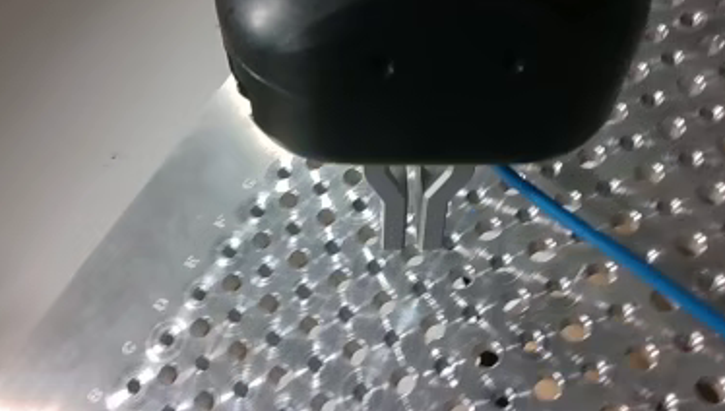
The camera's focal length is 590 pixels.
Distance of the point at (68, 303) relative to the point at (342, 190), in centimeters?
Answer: 12.7 centimeters
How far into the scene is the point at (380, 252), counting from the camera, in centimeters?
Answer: 21.9 centimeters
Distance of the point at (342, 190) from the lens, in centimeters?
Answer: 23.8 centimeters
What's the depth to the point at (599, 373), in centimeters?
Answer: 17.7 centimeters
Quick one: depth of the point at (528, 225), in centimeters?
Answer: 20.7 centimeters
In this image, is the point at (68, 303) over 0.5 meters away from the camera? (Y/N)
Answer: N
